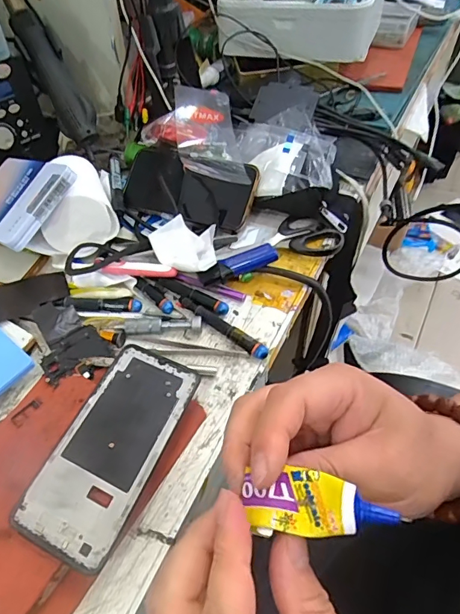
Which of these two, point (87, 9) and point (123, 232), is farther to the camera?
point (87, 9)

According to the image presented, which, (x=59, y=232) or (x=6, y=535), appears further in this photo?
(x=59, y=232)

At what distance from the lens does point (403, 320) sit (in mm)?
1411

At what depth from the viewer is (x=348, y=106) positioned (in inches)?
25.32

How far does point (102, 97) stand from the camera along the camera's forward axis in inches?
26.53

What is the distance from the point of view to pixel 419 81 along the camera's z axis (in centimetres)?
73.0

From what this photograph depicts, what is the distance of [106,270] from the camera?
0.46 metres

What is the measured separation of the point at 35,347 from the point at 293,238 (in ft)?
0.98

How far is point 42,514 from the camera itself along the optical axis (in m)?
0.29

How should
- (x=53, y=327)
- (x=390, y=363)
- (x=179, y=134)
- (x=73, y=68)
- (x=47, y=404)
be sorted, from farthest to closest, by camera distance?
(x=390, y=363) > (x=73, y=68) > (x=179, y=134) > (x=53, y=327) > (x=47, y=404)

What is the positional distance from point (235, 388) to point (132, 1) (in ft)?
1.73

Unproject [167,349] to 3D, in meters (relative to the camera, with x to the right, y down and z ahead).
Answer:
(-0.062, 0.040, 0.420)

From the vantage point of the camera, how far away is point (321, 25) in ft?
2.17

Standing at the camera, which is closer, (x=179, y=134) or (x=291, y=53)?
(x=179, y=134)

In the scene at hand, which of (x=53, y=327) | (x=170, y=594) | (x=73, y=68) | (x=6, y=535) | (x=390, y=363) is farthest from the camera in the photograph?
(x=390, y=363)

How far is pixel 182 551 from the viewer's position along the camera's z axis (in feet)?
0.65

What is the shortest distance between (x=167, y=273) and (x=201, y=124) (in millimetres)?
203

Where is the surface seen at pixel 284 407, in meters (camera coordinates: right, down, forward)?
(0.025, 0.049, 0.226)

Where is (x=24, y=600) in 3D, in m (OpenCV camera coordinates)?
(-0.130, 0.184, 0.272)

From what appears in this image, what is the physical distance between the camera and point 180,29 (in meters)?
0.62

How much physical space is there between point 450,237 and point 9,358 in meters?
1.57

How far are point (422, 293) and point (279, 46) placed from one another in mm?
994

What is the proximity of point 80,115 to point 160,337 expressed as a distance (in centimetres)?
32.7
